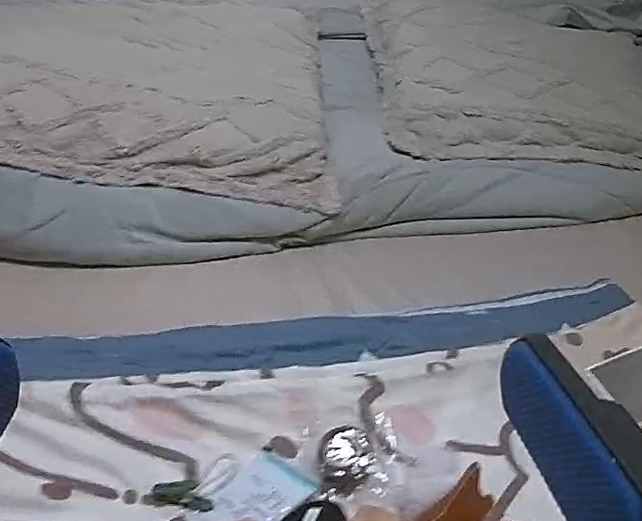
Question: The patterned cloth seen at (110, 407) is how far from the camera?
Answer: 486 millimeters

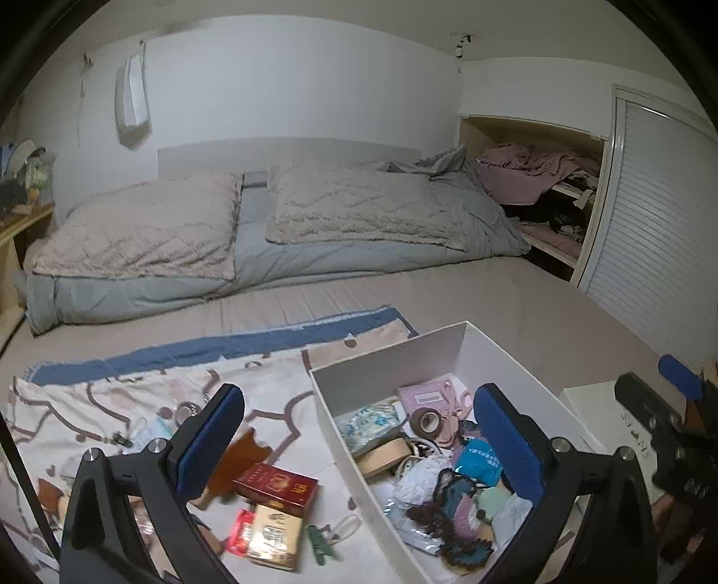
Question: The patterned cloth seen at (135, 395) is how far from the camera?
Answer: 337 millimeters

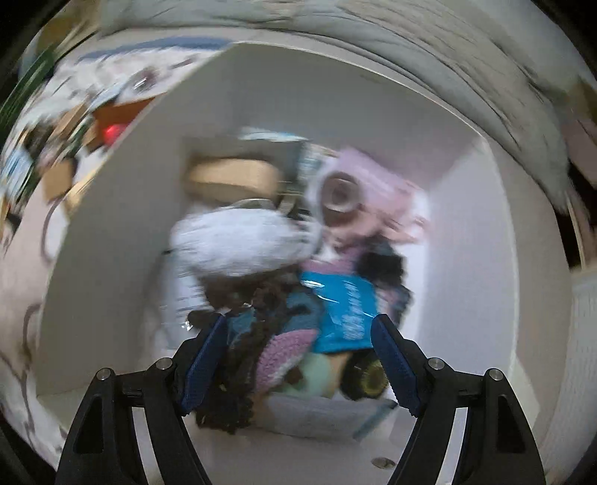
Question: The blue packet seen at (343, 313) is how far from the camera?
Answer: 166 millimeters

